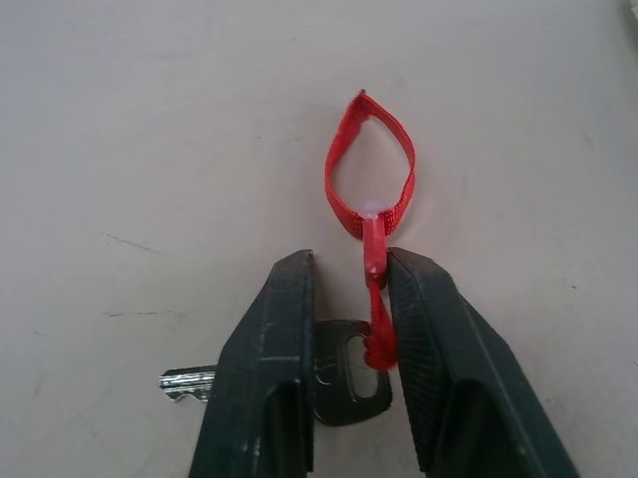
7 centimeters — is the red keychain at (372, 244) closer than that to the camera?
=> No
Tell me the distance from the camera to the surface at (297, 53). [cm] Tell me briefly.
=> It's roughly 12.9 centimeters from the lens.
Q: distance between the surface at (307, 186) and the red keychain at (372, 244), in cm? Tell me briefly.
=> I get 3.1 centimeters.
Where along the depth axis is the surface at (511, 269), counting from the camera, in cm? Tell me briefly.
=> Looks like 10.9 centimeters.
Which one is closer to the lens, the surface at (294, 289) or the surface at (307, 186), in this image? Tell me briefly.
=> Going with the surface at (294, 289).
